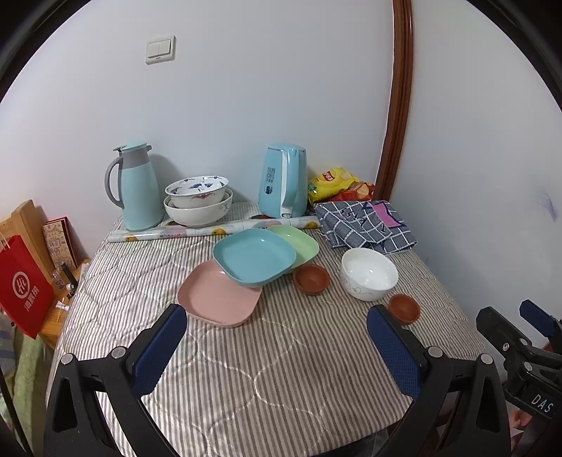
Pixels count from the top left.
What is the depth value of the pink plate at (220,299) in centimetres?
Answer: 37.1 centimeters
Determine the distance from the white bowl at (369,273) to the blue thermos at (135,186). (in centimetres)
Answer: 60.6 centimeters
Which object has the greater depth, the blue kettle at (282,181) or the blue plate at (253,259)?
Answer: the blue kettle
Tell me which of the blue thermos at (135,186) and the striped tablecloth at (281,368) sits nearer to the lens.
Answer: the striped tablecloth
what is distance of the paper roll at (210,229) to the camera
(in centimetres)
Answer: 52.5 centimeters
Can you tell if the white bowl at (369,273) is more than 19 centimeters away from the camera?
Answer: yes
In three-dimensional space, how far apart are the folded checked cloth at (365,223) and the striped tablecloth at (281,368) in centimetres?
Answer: 43.8 centimeters
